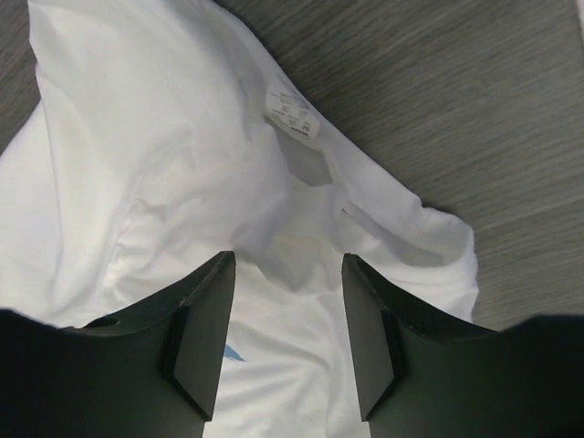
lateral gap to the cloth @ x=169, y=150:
left 6.0 cm
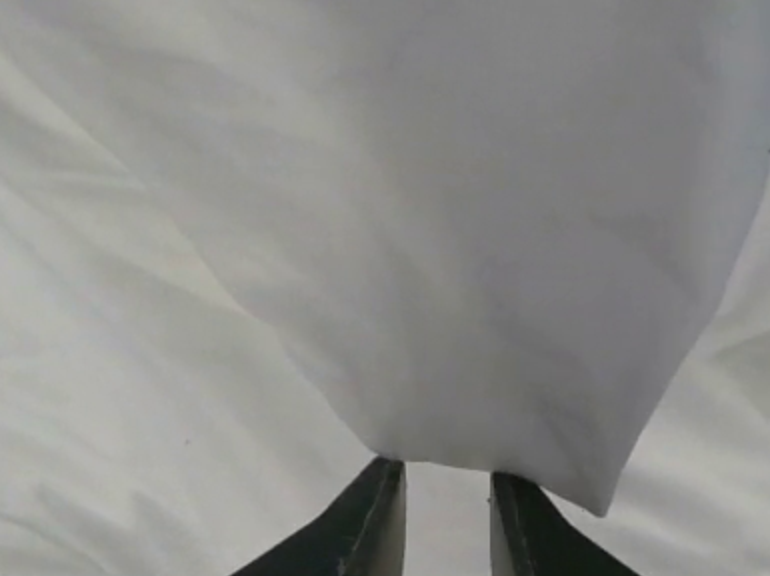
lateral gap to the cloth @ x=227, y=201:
left 4.3 cm
